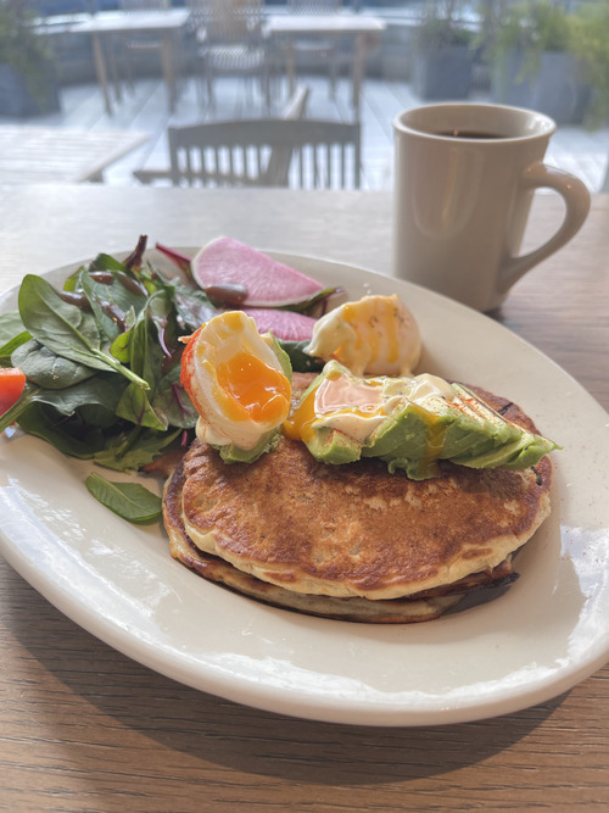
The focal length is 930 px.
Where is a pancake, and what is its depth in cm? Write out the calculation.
Location: (353, 530)
Endpoints: (167, 527), (532, 530)
Span in the image = sqrt((532 - 167)^2 + (530 - 527)^2) = 365 px
True span: about 12.1 cm
Distance from the camera = focal length * true span / span in the image = 930 * 12.1 / 365 = 30.8 cm
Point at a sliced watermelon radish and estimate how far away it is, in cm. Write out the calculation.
Location: (251, 274)
Endpoints: (195, 256), (317, 294)
Span in the image = sqrt((317 - 195)^2 + (294 - 256)^2) = 128 px
True span: about 6.4 cm
Distance from the camera = focal length * true span / span in the image = 930 * 6.4 / 128 = 46.5 cm
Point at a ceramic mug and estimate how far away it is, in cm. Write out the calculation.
Location: (474, 198)
Endpoints: (459, 300), (486, 105)
Span in the image = sqrt((486 - 459)^2 + (300 - 105)^2) = 197 px
True span: about 10.0 cm
Distance from the camera = focal length * true span / span in the image = 930 * 10.0 / 197 = 47.2 cm
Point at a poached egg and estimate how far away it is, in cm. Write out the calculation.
Location: (235, 382)
Endpoints: (221, 313), (249, 449)
Span in the image = sqrt((249 - 221)^2 + (449 - 313)^2) = 139 px
True span: about 4.8 cm
Distance from the camera = focal length * true span / span in the image = 930 * 4.8 / 139 = 32.1 cm
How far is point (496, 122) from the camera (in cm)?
49.8
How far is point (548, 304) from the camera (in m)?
0.533
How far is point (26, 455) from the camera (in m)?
0.338
